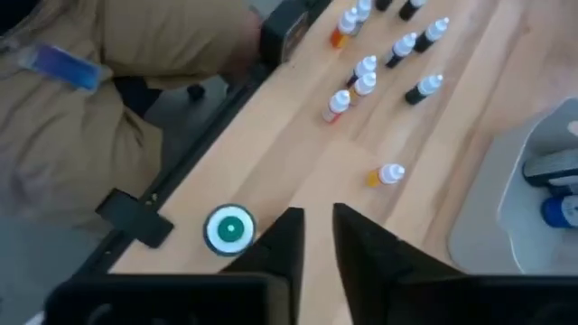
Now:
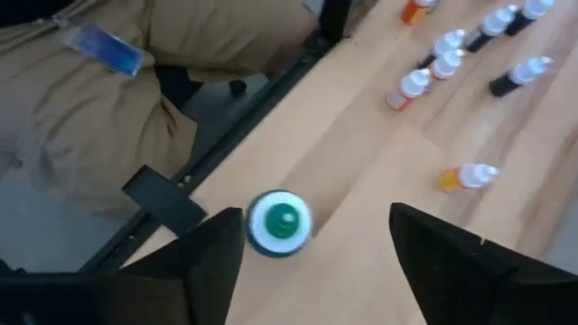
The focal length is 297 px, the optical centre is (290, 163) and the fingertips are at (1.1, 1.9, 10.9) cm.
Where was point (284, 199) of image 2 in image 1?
[231, 212]
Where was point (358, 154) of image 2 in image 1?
[300, 163]
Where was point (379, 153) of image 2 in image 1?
[318, 160]
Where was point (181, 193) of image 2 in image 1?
[150, 210]
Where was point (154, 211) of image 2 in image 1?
[126, 228]
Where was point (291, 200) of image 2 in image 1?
[237, 213]
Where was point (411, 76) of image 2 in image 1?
[336, 96]
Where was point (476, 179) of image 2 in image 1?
[391, 177]
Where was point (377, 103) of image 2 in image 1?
[314, 117]
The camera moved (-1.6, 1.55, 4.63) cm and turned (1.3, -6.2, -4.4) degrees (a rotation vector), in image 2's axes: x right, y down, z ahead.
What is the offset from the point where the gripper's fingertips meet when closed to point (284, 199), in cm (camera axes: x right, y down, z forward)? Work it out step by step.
In image 1: (231, 212)
Lens distortion: small
With the camera's turn undone = (231, 212) rotated by (-1.3, 6.2, 4.4) degrees = (260, 215)
Disparity in x = 260 - 284 = -24 px
Pixels from centre = 260 - 290 = -30 px
Depth = (focal length * move right - pixels from centre * move ahead) / disparity = (297 * (-1.6) - (-30) * 4.63) / (-24) = (-475.2 - (-138.9)) / (-24) = -336.3 / (-24) = 14.0 cm
Right of the camera = (x - centre x) * depth / focal length = (284 - 290) * 14.0 / 297 = -0.3 cm
Down from the camera = (y - centre y) * depth / focal length = (199 - 163) * 14.0 / 297 = 1.7 cm
From the fingertips = (right, down, depth) - fingertips = (-0.3, 1.7, 14.0) - (1.1, 1.9, 10.9) = (-1.4, -0.2, 3.1) cm
Between the fingers? no
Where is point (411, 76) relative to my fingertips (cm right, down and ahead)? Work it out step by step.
In image 1: (336, 96)
Lens distortion: small
With the camera's turn undone = (336, 96) rotated by (-1.3, 6.2, 4.4) degrees = (374, 107)
Disparity in x = 374 - 411 = -37 px
Pixels from centre = 374 - 290 = 84 px
Depth = (focal length * move right - pixels from centre * move ahead) / disparity = (297 * (-1.6) - 84 * 4.63) / (-37) = (-475.2 - 388.92) / (-37) = -864.12 / (-37) = 23.4 cm
Right of the camera = (x - centre x) * depth / focal length = (411 - 290) * 23.4 / 297 = 9.5 cm
Down from the camera = (y - centre y) * depth / focal length = (76 - 163) * 23.4 / 297 = -6.9 cm
From the fingertips = (right, down, depth) - fingertips = (9.5, -6.9, 23.4) - (1.1, 1.9, 10.9) = (8.4, -8.8, 12.5) cm
Between the fingers? no
